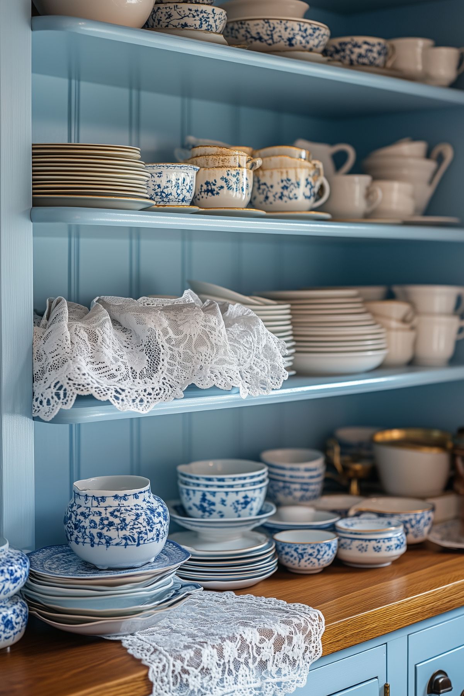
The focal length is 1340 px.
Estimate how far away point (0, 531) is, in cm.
192.9
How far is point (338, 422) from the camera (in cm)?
277.6
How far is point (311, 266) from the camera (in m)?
2.69
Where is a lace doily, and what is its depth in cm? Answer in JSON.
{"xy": [150, 351], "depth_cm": 194.5}
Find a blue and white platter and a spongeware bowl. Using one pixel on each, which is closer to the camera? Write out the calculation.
Blue and white platter: at (82, 569), depth ~ 192.8 cm
Spongeware bowl: at (278, 34), depth ~ 222.3 cm
Depths: 192.8 < 222.3
Answer: blue and white platter
